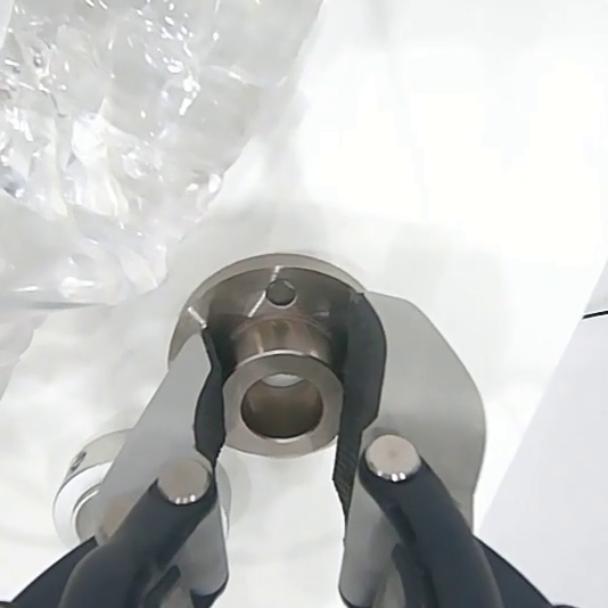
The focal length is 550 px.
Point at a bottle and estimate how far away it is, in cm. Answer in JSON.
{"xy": [18, 192], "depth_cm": 8.4}
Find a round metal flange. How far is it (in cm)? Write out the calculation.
Pixel: (271, 313)
Opposite edges: (243, 451), (275, 254)
Apparent size = sqrt((275 - 243)^2 + (451 - 254)^2) = 200 px
Actual size: about 4.7 cm
Distance = focal length * actual size / apparent size = 550 * 4.7 / 200 = 12.9 cm
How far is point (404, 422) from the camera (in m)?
0.091
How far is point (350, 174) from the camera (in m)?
0.118
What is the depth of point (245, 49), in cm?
9.3
